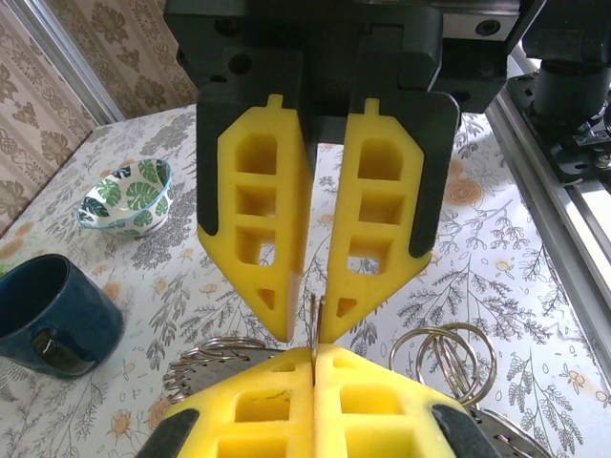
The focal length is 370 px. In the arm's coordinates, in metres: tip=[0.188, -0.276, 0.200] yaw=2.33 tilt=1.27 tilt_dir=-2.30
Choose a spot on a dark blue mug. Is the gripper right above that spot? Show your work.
Dark blue mug: pixel (60, 324)
Going straight down, the gripper lands: below the picture
Offset right in the picture ≈ -0.244 m
Offset up in the picture ≈ 0.120 m
Picture right, in the arm's axes = (cos(yaw), sin(yaw)) = (cos(2.33), sin(2.33)) = (-0.688, 0.725)
Picture up, in the arm's axes = (-sin(yaw), cos(yaw)) = (-0.725, -0.688)
Move = offset right × picture right + offset up × picture up = -0.244 × (-0.688, 0.725) + 0.120 × (-0.725, -0.688) = (0.081, -0.259) m
New position = tip + move = (0.188, -0.276) + (0.081, -0.259) = (0.269, -0.535) m
Distance to move = √(0.081² + (-0.259)²) = 0.271 m
Lined up (within 0.02 m)? 0.271 ≥ 0.02, so no
